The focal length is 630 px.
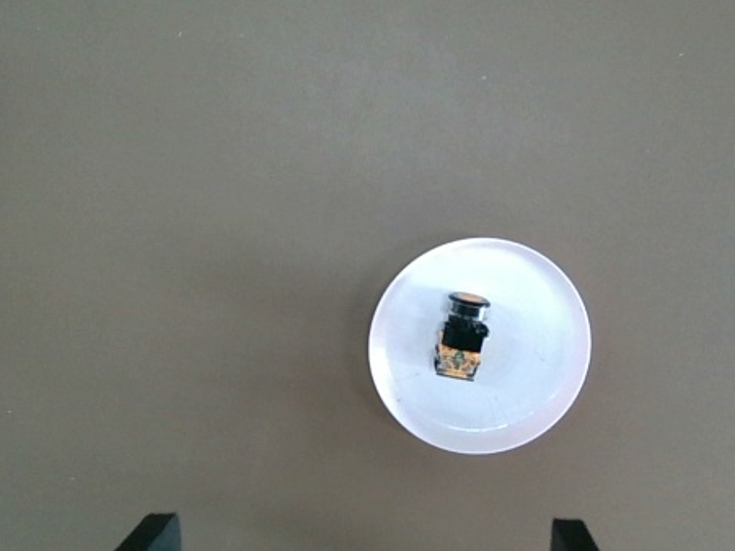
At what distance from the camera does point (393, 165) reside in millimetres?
520

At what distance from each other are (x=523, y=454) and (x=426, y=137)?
0.946ft

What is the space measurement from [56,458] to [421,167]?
40.9cm

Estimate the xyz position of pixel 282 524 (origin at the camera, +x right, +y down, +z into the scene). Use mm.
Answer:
(-76, 226, 568)

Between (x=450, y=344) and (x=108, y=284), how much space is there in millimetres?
290

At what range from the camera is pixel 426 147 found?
1.695ft

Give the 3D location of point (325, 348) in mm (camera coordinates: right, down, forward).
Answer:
(-36, 63, 544)

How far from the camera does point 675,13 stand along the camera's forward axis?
0.493 m

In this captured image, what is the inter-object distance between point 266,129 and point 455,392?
269mm

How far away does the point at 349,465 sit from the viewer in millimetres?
558

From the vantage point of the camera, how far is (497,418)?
1.771 feet

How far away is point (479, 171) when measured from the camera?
1.698 feet

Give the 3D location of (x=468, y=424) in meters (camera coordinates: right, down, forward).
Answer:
(0.089, 0.130, 0.541)

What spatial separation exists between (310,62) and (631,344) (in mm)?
357

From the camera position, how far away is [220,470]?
1.847 feet

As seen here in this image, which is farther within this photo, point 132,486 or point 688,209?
point 132,486

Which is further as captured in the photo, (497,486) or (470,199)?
(497,486)

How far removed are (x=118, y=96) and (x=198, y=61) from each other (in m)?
0.070

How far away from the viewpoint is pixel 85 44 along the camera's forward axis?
1.698ft

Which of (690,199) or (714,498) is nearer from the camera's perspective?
(690,199)

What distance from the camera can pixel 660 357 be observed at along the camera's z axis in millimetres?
531
